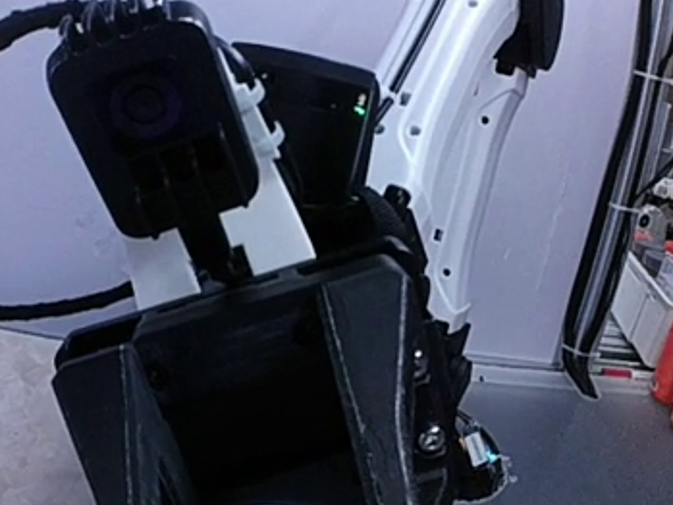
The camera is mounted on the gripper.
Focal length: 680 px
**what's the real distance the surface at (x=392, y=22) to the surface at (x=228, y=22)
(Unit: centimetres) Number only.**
16.2

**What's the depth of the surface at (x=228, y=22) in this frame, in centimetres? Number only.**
63.9

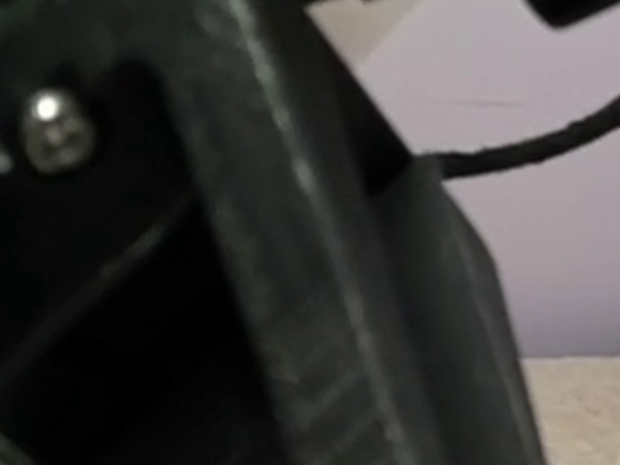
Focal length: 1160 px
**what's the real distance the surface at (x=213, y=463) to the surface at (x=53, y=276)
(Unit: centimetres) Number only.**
3.8

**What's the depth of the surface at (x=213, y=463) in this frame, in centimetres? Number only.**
13.7

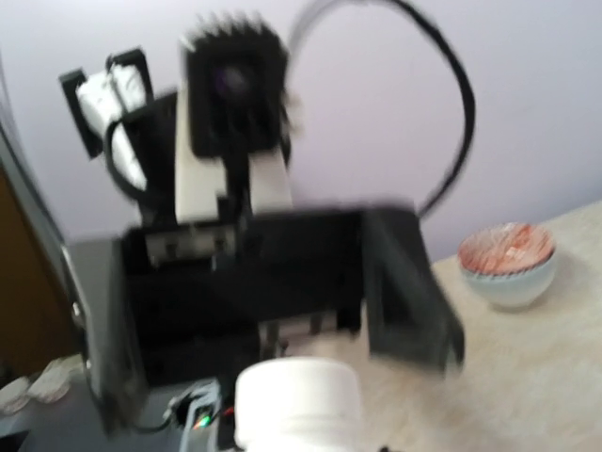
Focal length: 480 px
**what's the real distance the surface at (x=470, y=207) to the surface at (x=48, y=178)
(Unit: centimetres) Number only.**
67.6

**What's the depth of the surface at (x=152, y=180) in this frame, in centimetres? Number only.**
25.9

